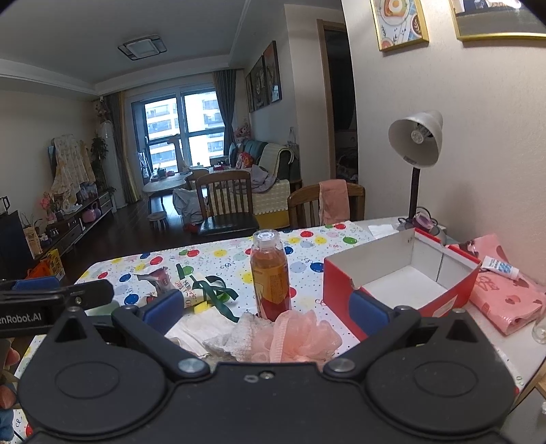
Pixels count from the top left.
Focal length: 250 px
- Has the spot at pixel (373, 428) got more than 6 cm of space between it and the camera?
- No.
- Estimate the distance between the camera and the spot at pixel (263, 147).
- About 300.7 cm.
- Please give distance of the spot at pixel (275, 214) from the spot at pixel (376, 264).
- About 174.0 cm.
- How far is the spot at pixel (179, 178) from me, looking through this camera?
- About 379.8 cm.
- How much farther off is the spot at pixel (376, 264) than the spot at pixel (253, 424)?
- About 51.7 cm.
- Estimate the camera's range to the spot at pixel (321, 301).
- About 53.4 cm.
